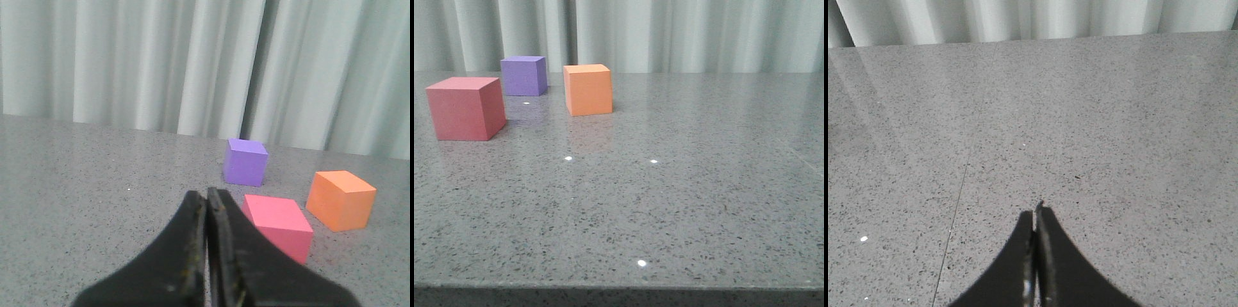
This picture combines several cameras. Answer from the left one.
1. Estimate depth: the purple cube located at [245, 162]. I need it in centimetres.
roughly 50.9 cm
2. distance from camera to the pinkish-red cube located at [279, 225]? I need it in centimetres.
roughly 31.3 cm
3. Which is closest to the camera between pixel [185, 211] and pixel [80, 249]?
pixel [185, 211]
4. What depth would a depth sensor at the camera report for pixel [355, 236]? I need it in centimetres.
roughly 42.7 cm
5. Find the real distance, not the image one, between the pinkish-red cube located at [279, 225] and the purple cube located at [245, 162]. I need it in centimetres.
roughly 20.2 cm
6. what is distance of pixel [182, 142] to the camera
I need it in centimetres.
roughly 66.8 cm
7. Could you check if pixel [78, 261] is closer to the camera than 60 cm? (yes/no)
yes
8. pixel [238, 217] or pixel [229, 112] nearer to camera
pixel [238, 217]
